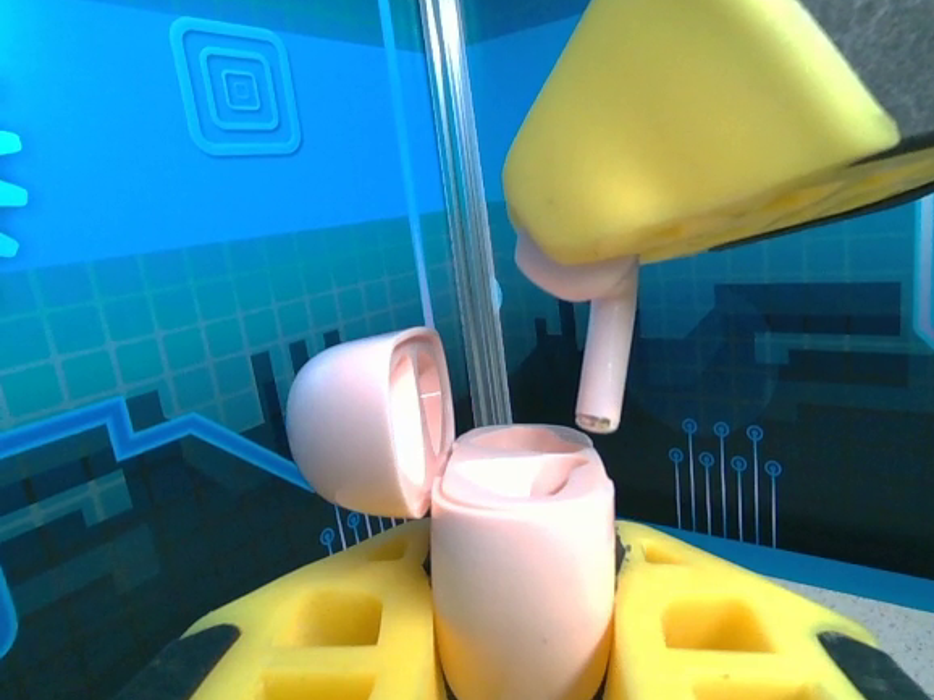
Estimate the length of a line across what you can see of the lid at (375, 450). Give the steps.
True size ≈ 2.3 cm
Edge pixels: (357, 340), (386, 517)
Size in pixels = sqrt((386 - 357)^2 + (517 - 340)^2) = 179 px
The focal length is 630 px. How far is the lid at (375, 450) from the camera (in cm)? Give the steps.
Depth = focal length * true size / size in pixels = 630 * 2.3 / 179 = 8.1 cm
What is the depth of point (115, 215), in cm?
48.8
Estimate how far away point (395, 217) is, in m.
0.733
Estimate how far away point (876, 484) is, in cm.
63.0
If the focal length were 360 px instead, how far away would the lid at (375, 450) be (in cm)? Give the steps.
Depth = focal length * true size / size in pixels = 360 * 2.3 / 179 = 4.6 cm
